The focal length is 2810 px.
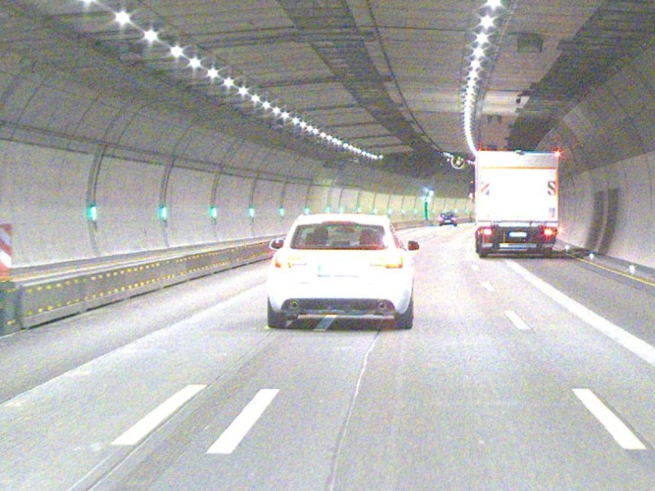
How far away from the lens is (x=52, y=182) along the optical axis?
229 feet

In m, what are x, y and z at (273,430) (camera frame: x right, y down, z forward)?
(-0.38, 1.26, 19.40)

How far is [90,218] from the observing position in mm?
76451

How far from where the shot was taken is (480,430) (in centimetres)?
1915

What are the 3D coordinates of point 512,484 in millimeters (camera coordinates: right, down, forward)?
(1026, 1312, 15524)

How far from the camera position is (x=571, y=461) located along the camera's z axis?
1700 centimetres

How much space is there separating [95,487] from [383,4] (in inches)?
1471

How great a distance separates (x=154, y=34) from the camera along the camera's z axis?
57884 mm

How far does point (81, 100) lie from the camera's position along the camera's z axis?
228ft

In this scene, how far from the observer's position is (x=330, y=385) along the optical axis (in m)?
24.2

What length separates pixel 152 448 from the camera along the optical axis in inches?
707

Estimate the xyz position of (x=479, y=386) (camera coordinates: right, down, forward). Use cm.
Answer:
(131, 121, 2411)

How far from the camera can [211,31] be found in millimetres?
57081
